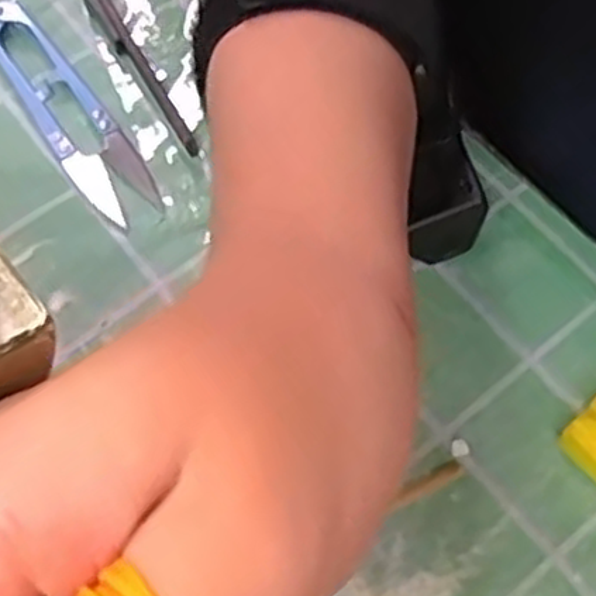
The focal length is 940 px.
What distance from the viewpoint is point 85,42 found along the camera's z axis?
35.4 centimetres

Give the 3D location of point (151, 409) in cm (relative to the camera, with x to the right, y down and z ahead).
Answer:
(-2.1, 1.6, 14.0)

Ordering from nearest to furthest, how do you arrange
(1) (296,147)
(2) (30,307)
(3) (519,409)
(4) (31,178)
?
(2) (30,307)
(1) (296,147)
(3) (519,409)
(4) (31,178)

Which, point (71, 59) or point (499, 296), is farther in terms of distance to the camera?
point (71, 59)

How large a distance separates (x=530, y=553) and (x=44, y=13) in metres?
0.258

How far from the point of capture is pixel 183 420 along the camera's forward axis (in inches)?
5.54

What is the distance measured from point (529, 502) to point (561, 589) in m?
0.026

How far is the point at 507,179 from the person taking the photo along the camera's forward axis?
1.082 ft

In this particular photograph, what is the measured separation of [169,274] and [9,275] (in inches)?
5.93

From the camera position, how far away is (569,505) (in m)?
0.283

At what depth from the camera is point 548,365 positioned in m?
0.301

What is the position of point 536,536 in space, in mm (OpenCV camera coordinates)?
(70, 70, 279)

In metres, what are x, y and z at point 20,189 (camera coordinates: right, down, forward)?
(-0.096, -0.038, 0.326)

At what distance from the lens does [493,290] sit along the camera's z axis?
0.314m

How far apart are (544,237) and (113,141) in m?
0.154

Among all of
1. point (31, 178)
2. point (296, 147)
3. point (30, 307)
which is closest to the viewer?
point (30, 307)

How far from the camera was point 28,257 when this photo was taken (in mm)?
314

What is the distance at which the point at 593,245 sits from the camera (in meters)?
0.319

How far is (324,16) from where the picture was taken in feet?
0.742

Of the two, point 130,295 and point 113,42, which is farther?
point 113,42

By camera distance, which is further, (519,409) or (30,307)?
(519,409)

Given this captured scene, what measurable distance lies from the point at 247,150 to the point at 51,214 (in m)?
0.133
